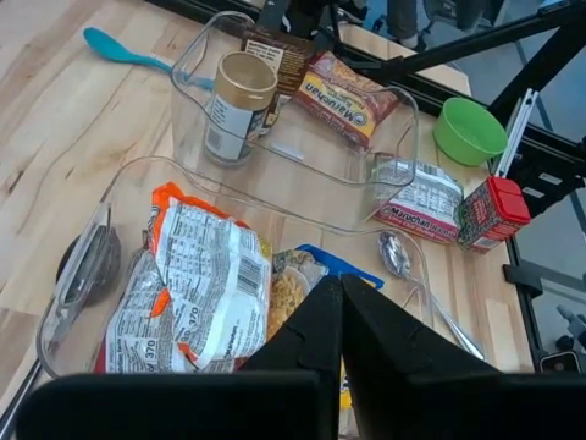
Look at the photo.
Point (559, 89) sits 2.94 metres from the camera.
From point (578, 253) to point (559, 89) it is 1.60 metres.
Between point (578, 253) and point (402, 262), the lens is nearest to point (402, 262).
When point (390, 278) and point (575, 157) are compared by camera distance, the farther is point (575, 157).
